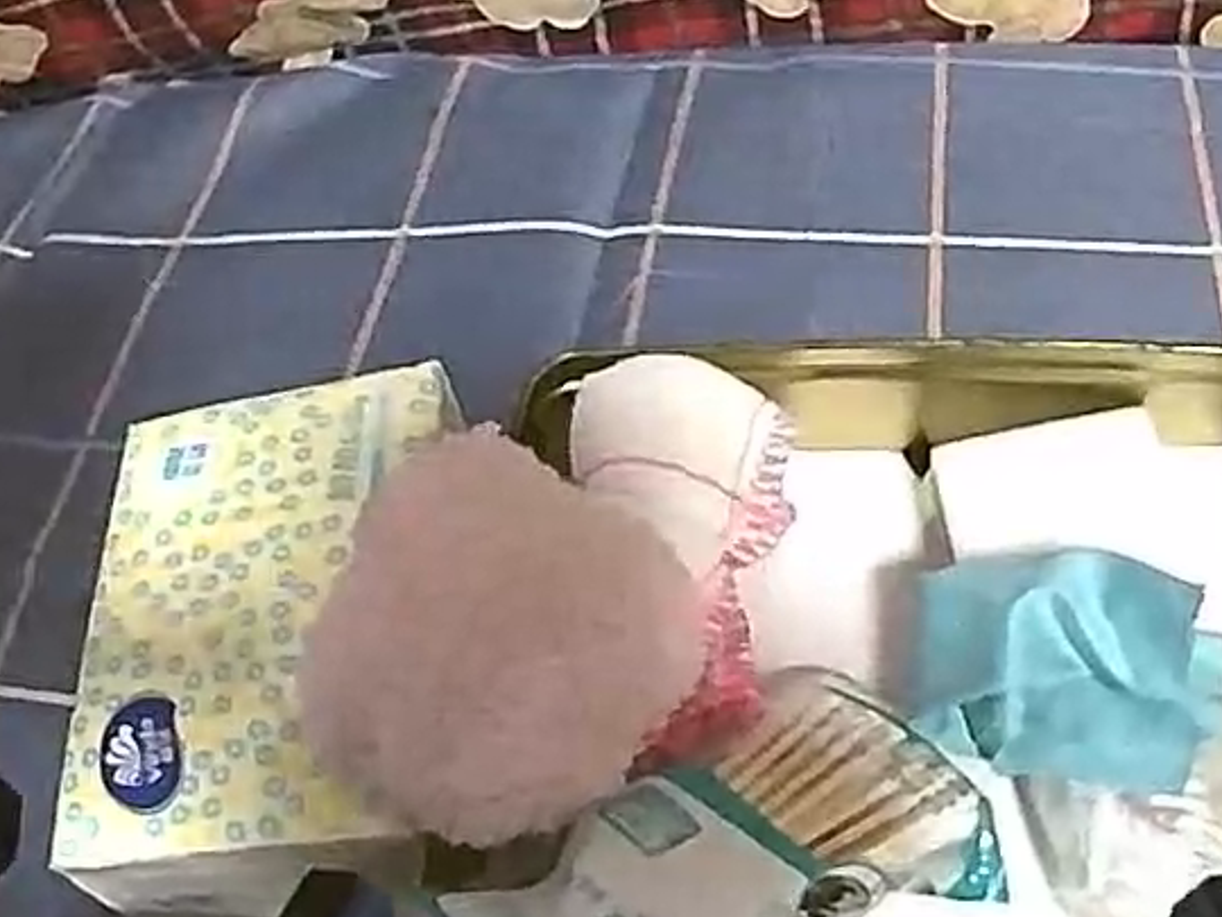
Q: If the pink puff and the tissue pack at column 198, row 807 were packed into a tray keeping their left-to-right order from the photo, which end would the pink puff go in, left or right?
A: right
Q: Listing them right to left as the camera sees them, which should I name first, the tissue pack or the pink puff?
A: the pink puff
